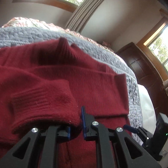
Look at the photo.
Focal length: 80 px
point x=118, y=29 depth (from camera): 1.71 m.
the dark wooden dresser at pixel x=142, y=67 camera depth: 1.23 m.
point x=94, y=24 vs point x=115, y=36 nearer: Point x=94, y=24.
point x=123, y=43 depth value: 1.75 m.
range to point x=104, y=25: 1.56 m.
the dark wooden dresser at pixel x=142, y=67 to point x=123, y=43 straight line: 0.93 m.
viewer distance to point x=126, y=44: 1.67 m.
